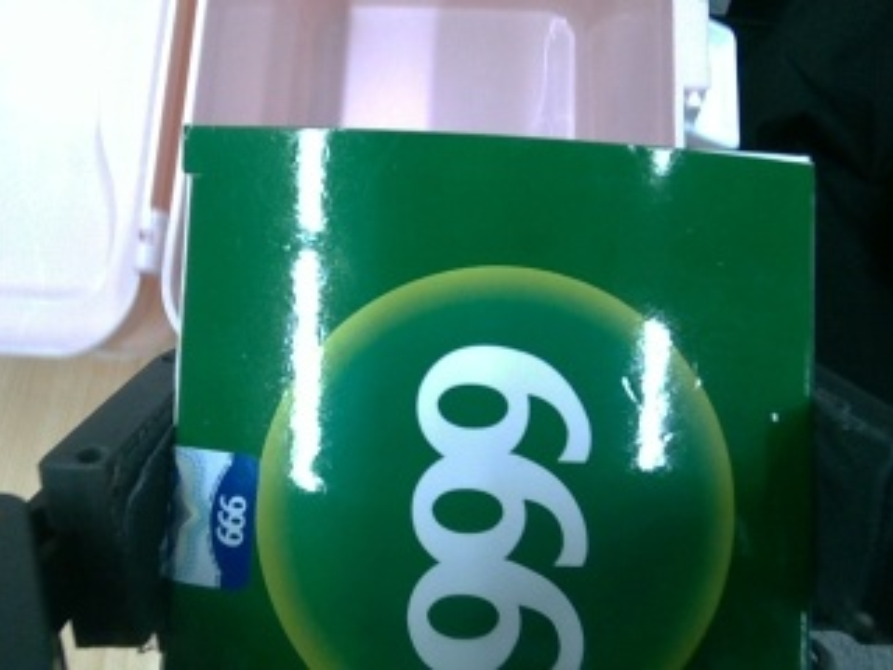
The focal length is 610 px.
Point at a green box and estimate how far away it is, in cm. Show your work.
Position in the image: (500, 314)
Edge pixels: (181, 397), (809, 400)
Apparent size = √((809 − 181)² + (400 − 397)²) = 628 px
Real size ≈ 7.7 cm
Depth = focal length × real size ÷ apparent size = 610 × 7.7 ÷ 628 = 7.5 cm
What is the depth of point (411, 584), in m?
0.072
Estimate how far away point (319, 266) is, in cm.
7.4
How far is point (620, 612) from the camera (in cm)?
7.2
